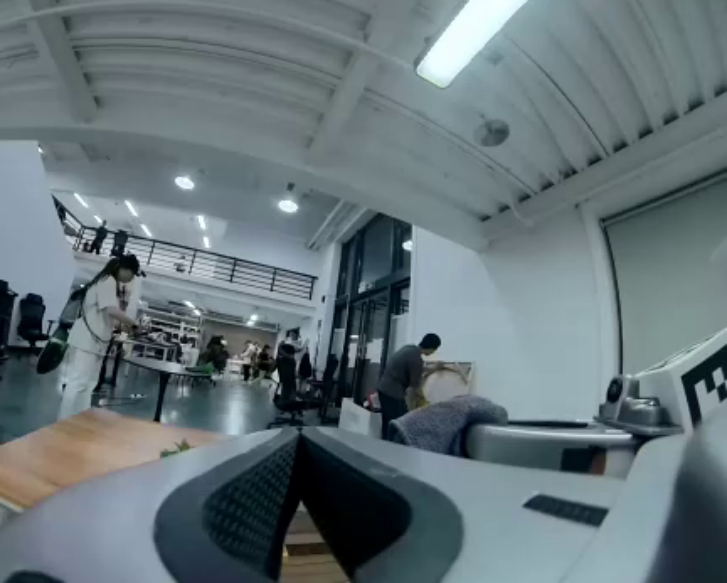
Query: Is the spot at pixel x=495, y=275 in front of the spot at pixel x=334, y=290, as seen from the camera? Yes or no?
Result: yes
Query: Compute the depth of the spot at pixel x=125, y=176 in camera coordinates. Tell me briefly.
Result: The spot at pixel x=125, y=176 is at a depth of 15.5ft.
Query: Give me the difference in range between the spot at pixel x=396, y=169 and the spot at pixel x=275, y=150, the first being farther. Use a full sentence.
Result: The depth gap between the spot at pixel x=275, y=150 and the farther spot at pixel x=396, y=169 is 1.3ft.
Query: Compare the spot at pixel x=127, y=442 with the spot at pixel x=399, y=81: which one is closer to the camera? Use a full sentence.
Result: When the spot at pixel x=127, y=442 and the spot at pixel x=399, y=81 are compared by distance to the camera, the closer is the spot at pixel x=127, y=442.
Query: Please estimate how far the spot at pixel x=125, y=176 lies from the spot at pixel x=495, y=275. Use a full sentence.
Result: The distance of the spot at pixel x=125, y=176 from the spot at pixel x=495, y=275 is about 28.3ft.
Query: Now find how far the spot at pixel x=275, y=150 is from the spot at pixel x=399, y=81. Use a full sentence.
Result: The real-world distance between the spot at pixel x=399, y=81 and the spot at pixel x=275, y=150 is approximately 3.2ft.
